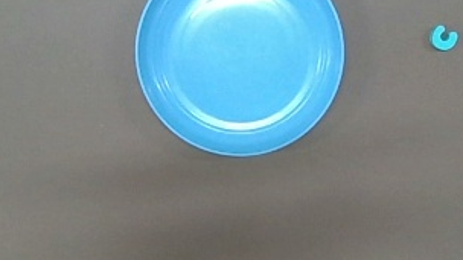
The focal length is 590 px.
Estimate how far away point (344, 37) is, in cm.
58.3
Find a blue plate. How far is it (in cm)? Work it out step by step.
Pixel: (238, 38)
Edges: (136, 52), (343, 52)
Apparent span = 343 - 136 = 207 px
True span ~ 19.7 cm
Distance from the camera = focal length * true span / apparent span = 590 * 19.7 / 207 = 56.1 cm
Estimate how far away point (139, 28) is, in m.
0.55
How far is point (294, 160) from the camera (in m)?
0.60
